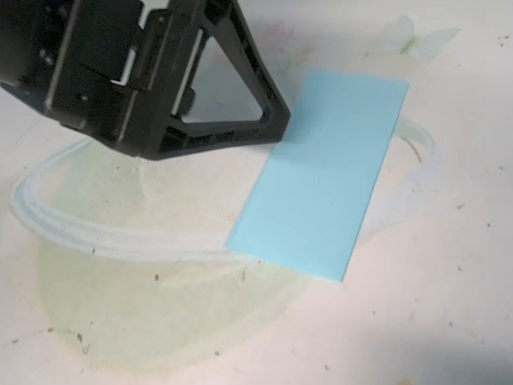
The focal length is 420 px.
A gripper closing on the blue paper needs an opening of about 6.1 centimetres.
